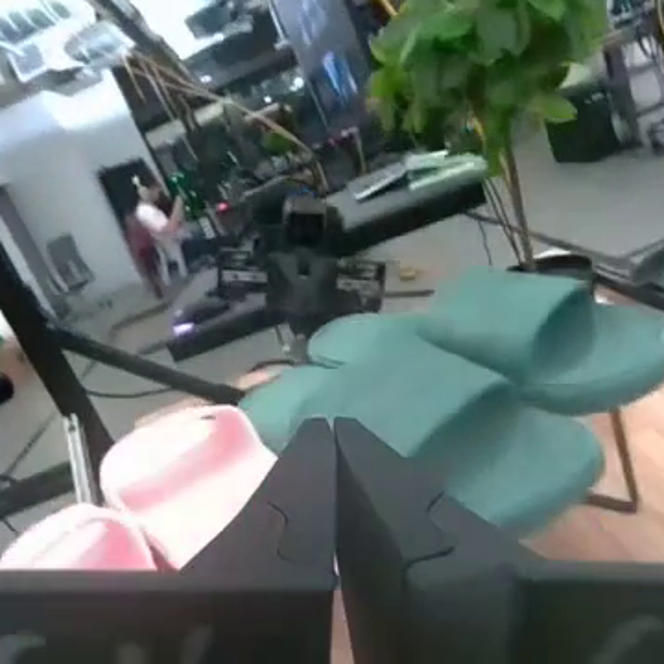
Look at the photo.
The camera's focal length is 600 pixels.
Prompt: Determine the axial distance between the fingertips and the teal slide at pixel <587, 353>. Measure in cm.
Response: 21.2

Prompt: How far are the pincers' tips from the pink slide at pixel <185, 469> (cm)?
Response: 28.3

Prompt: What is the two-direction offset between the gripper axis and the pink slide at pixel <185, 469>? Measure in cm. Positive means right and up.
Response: -6.9, -15.5

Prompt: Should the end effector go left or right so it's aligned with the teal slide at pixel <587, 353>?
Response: right

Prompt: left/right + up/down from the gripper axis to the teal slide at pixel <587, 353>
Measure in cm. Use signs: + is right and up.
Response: 16.2, -7.0

